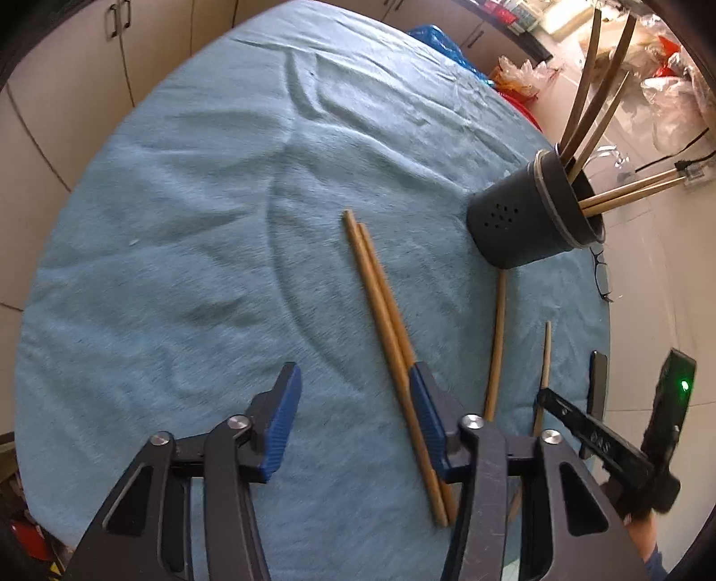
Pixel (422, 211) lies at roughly 19.7 cm from the camera.
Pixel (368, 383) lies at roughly 15.4 cm from the camera.
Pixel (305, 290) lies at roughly 15.1 cm from the camera.
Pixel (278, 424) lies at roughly 8.0 cm from the camera.
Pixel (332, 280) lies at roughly 15.8 cm from the camera.
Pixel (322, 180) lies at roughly 16.9 cm from the camera.
